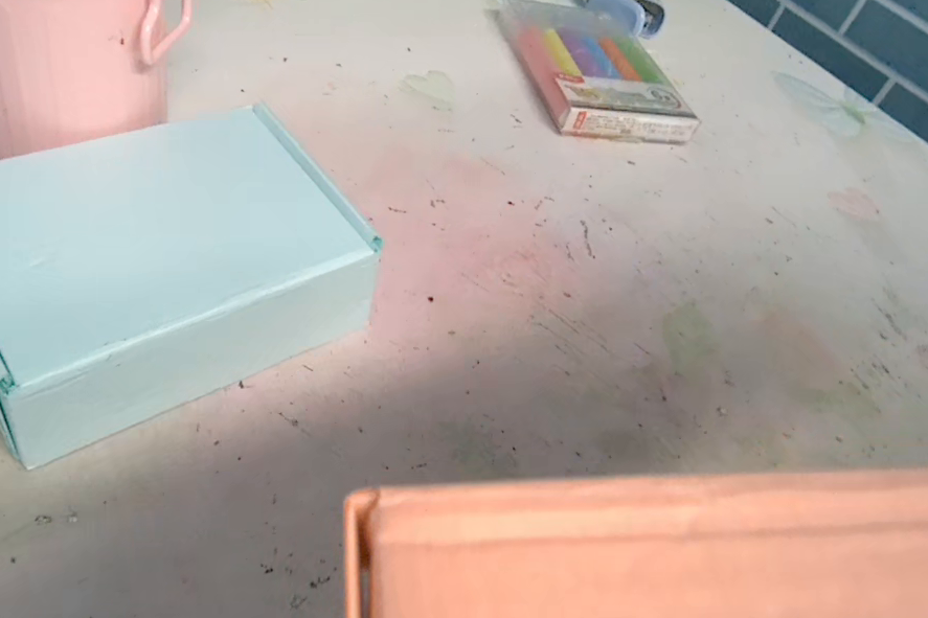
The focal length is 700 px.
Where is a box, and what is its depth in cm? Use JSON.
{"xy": [142, 265], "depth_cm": 26.2}
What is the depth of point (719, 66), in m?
0.590
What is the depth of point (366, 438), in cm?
28.4
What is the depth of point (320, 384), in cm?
29.7
